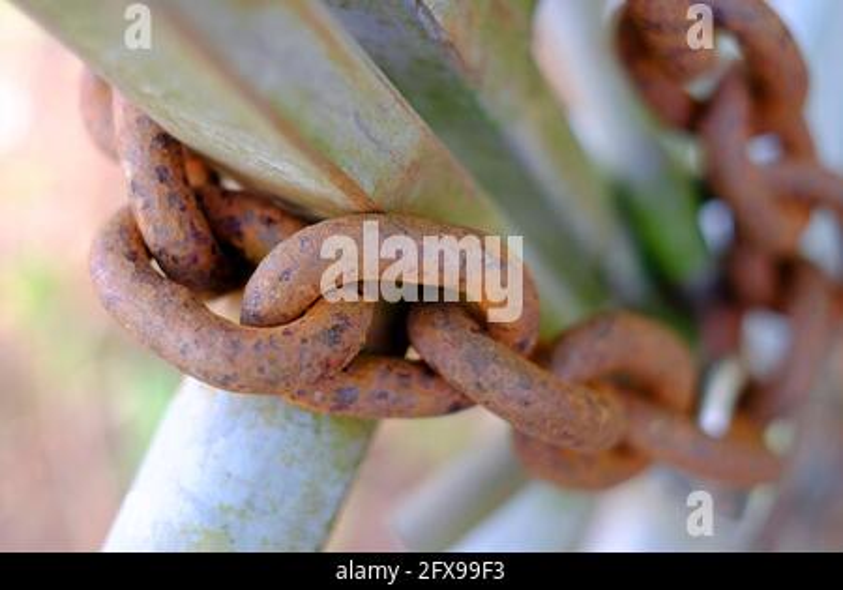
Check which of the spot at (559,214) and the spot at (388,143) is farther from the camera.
The spot at (559,214).
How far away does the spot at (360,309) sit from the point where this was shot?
Around 13.2 in.
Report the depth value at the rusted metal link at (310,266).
Around 13.0 in.
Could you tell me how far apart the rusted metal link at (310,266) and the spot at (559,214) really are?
Around 4.6 in.
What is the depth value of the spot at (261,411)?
Around 14.0 in.
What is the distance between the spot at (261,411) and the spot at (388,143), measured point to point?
Around 2.7 in.
